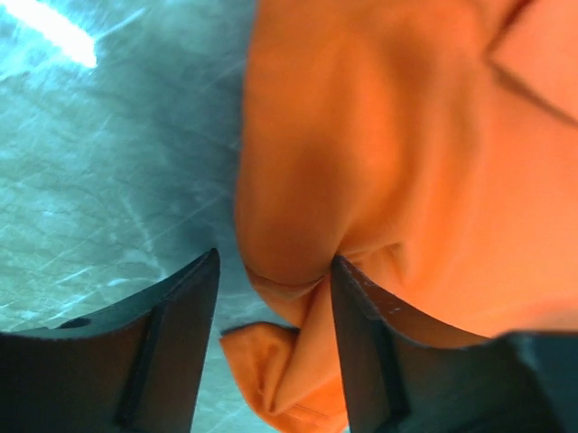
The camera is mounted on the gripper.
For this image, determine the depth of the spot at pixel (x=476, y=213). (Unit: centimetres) Around 16.8 centimetres.
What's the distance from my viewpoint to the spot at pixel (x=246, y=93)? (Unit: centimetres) It's 11.7 centimetres away.
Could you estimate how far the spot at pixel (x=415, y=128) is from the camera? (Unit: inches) The depth is 5.3 inches.
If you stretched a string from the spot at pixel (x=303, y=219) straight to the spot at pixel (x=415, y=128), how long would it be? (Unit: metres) Best guess: 0.056 metres.
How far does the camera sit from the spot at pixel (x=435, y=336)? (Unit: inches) Roughly 2.6 inches.
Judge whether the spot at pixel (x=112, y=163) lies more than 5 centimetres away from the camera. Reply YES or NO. YES
